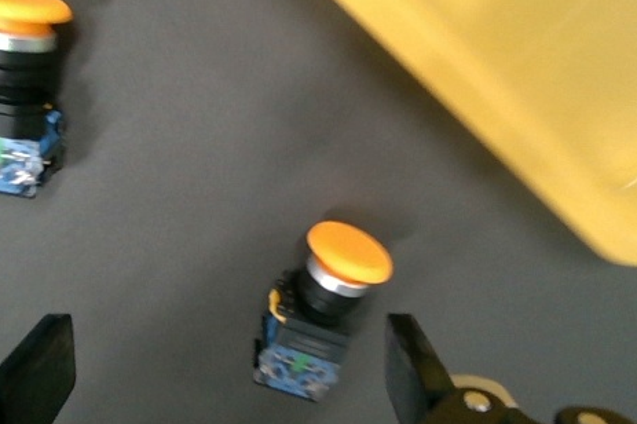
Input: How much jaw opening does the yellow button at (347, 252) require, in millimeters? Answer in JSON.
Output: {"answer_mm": 40}
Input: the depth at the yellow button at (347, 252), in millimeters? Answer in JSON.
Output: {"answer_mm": 228}
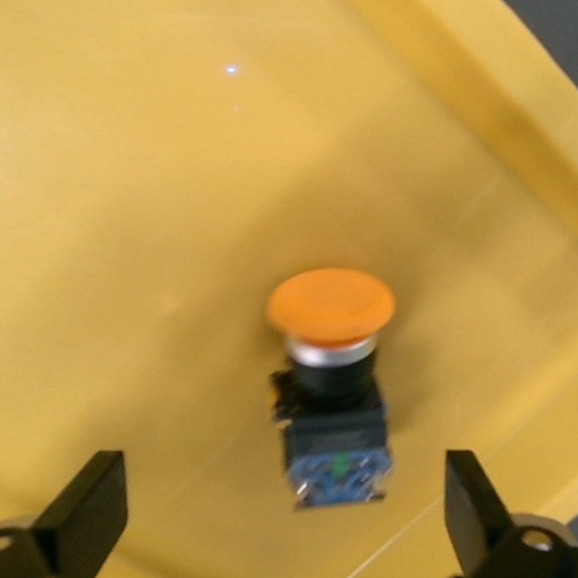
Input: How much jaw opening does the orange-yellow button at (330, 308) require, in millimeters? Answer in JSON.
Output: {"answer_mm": 39}
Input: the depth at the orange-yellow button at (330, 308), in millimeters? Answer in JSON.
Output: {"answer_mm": 167}
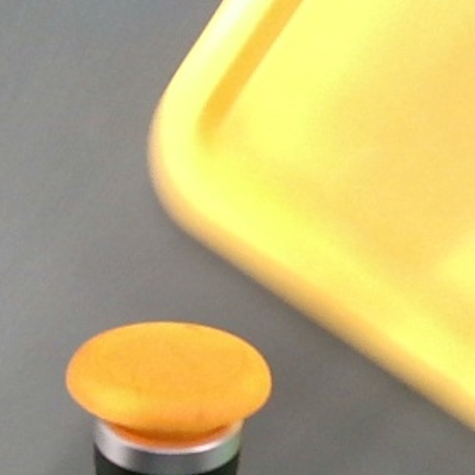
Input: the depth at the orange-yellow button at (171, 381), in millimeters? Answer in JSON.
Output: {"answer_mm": 123}
